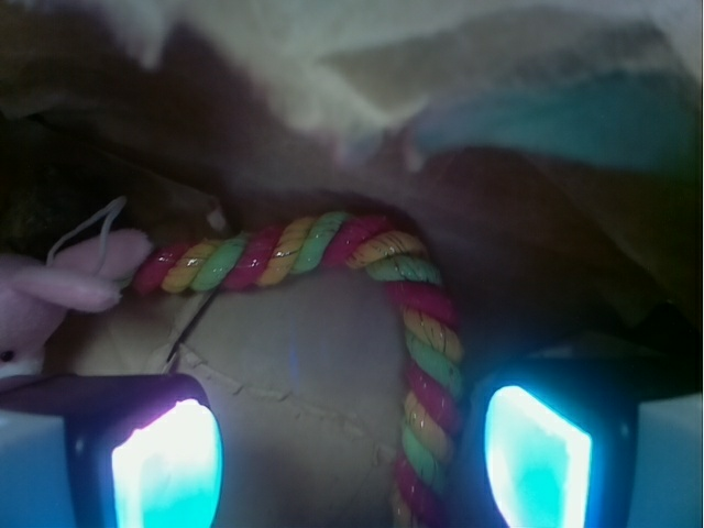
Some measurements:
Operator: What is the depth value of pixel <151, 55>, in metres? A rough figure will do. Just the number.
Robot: 0.10
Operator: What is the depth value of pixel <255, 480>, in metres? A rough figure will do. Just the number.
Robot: 0.13
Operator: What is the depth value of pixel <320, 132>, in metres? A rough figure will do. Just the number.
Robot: 0.12
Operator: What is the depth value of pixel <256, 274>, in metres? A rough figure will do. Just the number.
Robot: 0.12
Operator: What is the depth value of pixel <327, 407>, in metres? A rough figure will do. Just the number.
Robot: 0.13
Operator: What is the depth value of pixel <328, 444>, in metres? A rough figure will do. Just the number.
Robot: 0.13
